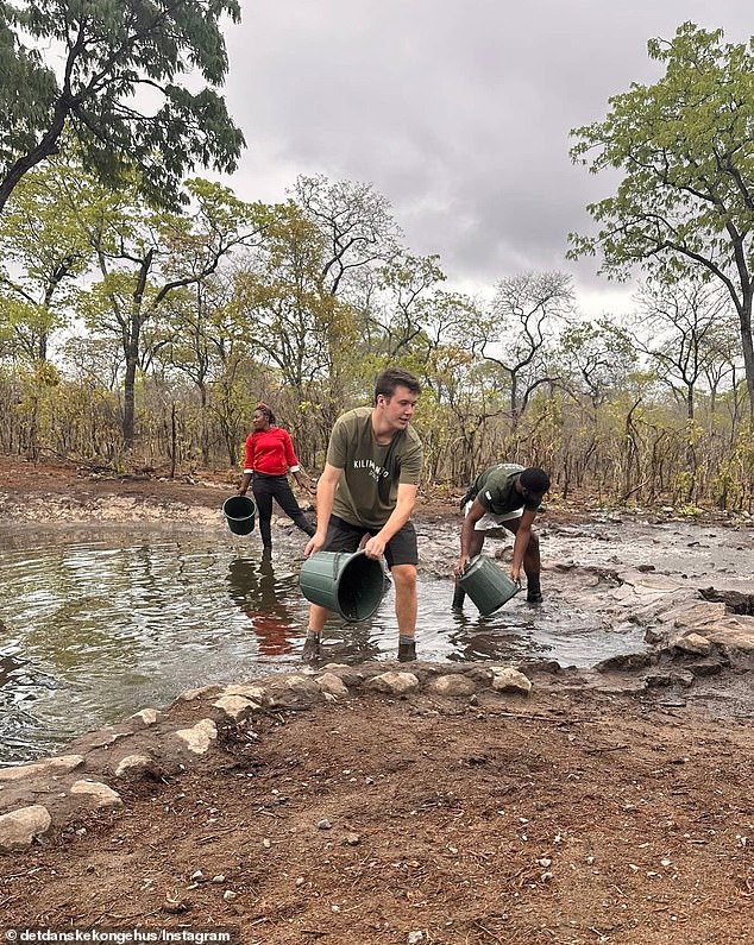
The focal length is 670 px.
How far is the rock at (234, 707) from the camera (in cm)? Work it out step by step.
Endpoints: (214, 706), (260, 706)
Actual span ≈ 21.3 cm
Span in the image = 260 − 214 = 46 px
Distance = focal length × actual span / span in the image = 670 × 21.3 / 46 = 310.2 cm
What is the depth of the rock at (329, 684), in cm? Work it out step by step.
Endpoints: (317, 677), (347, 693)
Actual span ≈ 17.8 cm
Span in the image = √((347 − 317)² + (693 − 677)²) = 34 px
Distance = focal length × actual span / span in the image = 670 × 17.8 / 34 = 350.8 cm
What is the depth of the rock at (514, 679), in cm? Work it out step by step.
Endpoints: (492, 678), (532, 683)
Actual span ≈ 21.7 cm
Span in the image = √((532 − 492)² + (683 − 678)²) = 40 px
Distance = focal length × actual span / span in the image = 670 × 21.7 / 40 = 363.5 cm
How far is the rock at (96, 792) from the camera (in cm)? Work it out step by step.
Endpoints: (75, 781), (119, 807)
Actual span ≈ 17.8 cm
Span in the image = √((119 − 75)² + (807 − 781)²) = 51 px
Distance = focal length × actual span / span in the image = 670 × 17.8 / 51 = 233.8 cm
